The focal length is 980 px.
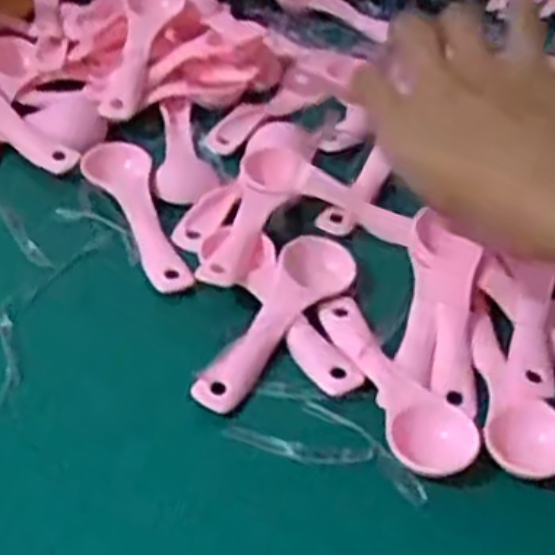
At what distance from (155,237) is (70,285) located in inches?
2.01

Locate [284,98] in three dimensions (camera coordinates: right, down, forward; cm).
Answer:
(0.4, -10.7, 59.5)

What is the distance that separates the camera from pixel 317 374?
435 millimetres

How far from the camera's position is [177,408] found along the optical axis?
0.422m

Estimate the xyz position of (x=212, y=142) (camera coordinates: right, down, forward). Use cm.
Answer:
(-3.7, -7.6, 56.0)

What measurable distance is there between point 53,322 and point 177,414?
81mm

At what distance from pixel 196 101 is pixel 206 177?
6.8 centimetres

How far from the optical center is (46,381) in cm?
43.2

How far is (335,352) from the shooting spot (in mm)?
440

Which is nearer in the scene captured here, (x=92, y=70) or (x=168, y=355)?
(x=168, y=355)

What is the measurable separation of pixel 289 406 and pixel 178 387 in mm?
49

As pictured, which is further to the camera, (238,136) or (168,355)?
(238,136)

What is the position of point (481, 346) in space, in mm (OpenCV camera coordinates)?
(91, 31, 439)

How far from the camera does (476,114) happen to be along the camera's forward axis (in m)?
0.367

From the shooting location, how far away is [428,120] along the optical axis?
14.51 inches

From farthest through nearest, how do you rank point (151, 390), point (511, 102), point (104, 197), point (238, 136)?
1. point (238, 136)
2. point (104, 197)
3. point (151, 390)
4. point (511, 102)

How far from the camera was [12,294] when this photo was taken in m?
0.475

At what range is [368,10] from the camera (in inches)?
26.57

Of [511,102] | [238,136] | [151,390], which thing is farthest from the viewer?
[238,136]

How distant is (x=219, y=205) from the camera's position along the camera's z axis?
0.513 metres

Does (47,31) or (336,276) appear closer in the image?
(336,276)

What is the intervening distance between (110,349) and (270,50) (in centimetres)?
25.5

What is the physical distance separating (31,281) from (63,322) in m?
0.036
